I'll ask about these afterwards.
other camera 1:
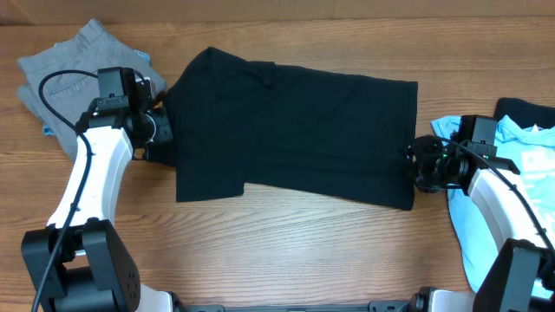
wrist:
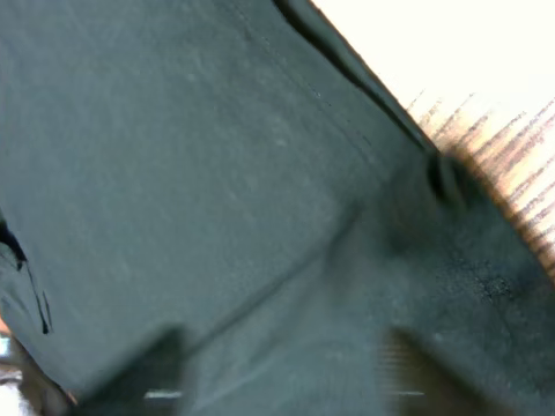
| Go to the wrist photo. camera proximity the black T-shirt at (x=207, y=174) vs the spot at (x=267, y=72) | The spot at (x=267, y=72) |
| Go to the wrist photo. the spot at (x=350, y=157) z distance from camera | 13.5 cm |
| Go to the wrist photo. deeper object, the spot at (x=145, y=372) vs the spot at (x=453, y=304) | The spot at (x=453, y=304) |
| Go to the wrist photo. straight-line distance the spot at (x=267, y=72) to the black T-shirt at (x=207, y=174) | 6.3 cm |
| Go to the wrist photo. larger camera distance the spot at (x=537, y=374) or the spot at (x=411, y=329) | The spot at (x=411, y=329) |
